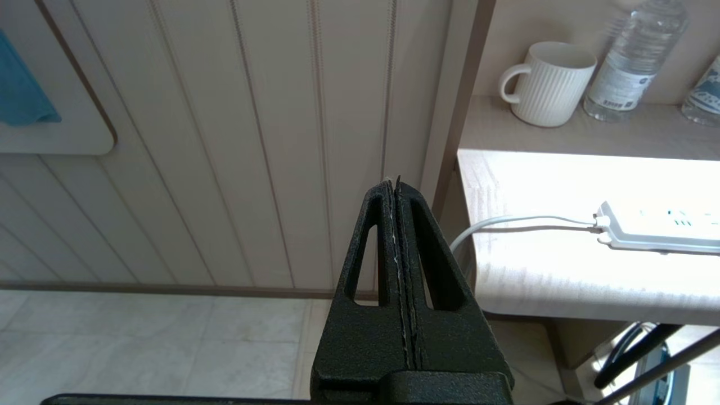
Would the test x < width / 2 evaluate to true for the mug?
no
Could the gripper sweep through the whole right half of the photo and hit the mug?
yes
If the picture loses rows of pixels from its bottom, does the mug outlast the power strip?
yes
